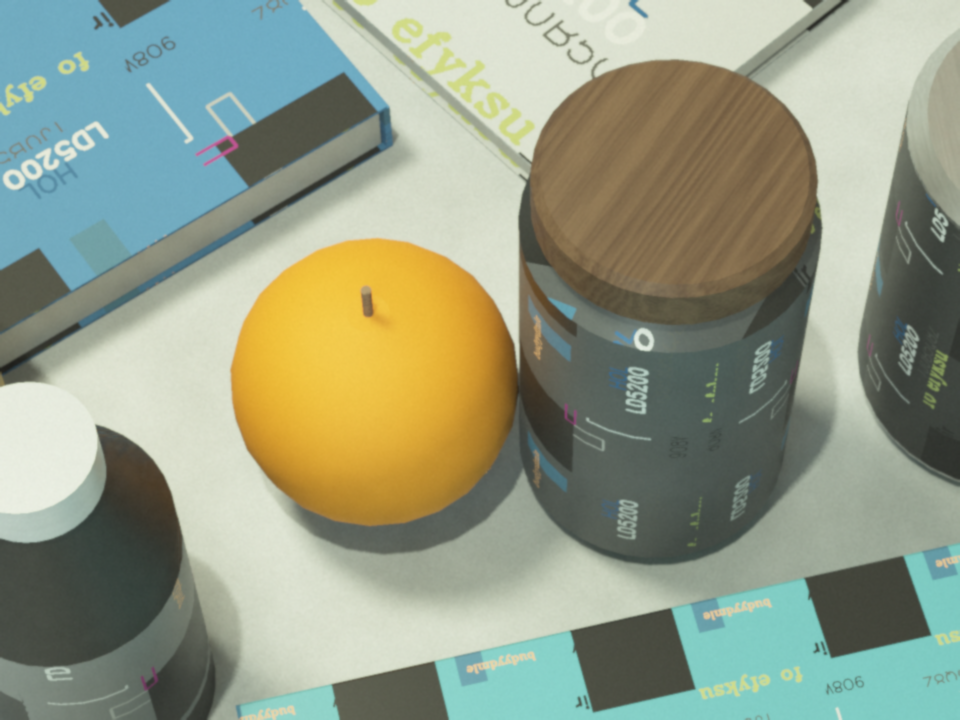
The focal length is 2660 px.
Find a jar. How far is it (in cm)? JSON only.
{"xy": [663, 304], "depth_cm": 55.1}
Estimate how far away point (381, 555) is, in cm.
65.7
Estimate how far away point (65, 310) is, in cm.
68.3
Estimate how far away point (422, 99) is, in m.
0.73
